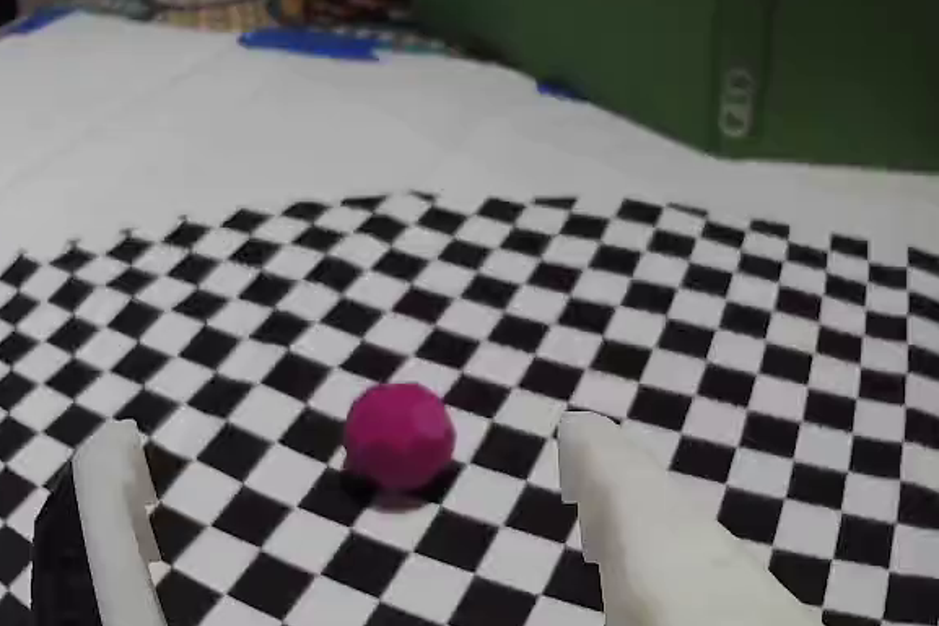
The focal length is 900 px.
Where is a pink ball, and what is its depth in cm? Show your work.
Pixel: (397, 423)
Edges: (345, 438), (454, 438)
Apparent size = 454 - 345 = 109 px
Physical size: about 3.2 cm
Depth = focal length * physical size / apparent size = 900 * 3.2 / 109 = 26.4 cm
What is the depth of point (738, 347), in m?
0.326
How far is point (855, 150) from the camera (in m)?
0.445
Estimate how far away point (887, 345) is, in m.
0.326
